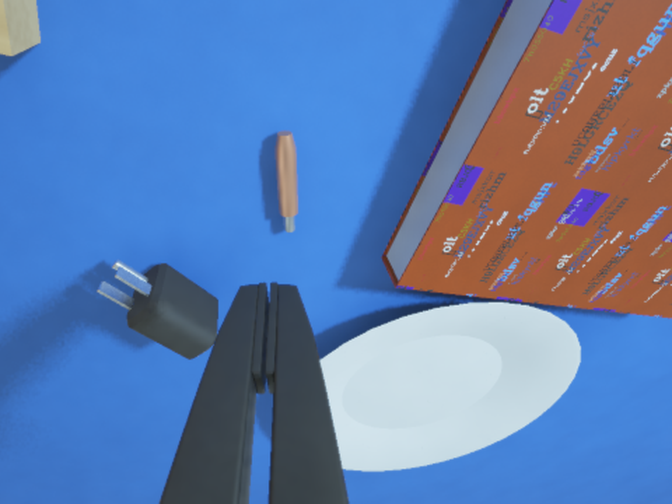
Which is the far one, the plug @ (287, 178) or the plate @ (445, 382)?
the plate
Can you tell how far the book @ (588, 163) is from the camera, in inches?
6.9in
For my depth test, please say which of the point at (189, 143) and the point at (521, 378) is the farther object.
the point at (521, 378)
